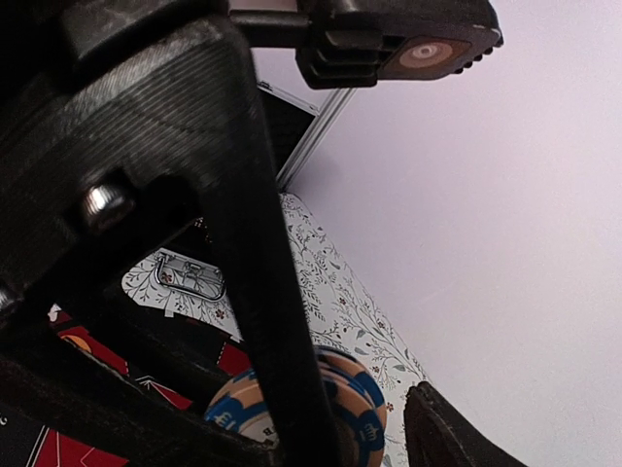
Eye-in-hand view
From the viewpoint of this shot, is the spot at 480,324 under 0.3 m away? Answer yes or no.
No

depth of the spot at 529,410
Approximately 0.433 m

